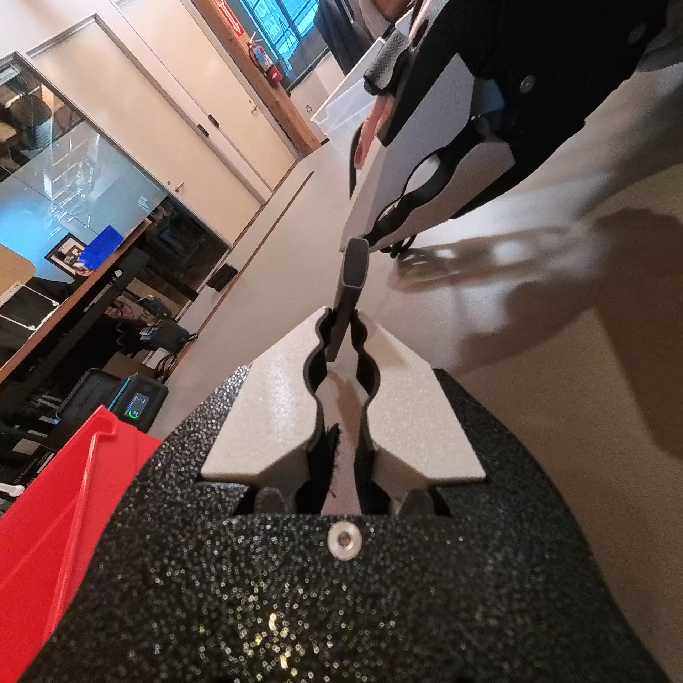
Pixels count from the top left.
[INFO] depth of the pale table at pixel x=480, y=332: 17.0 cm
[INFO] pixel x=264, y=274 or the dark grey hub at pixel x=353, y=273 in front: the dark grey hub at pixel x=353, y=273
[INFO] pixel x=243, y=407 camera range: 8.0 cm
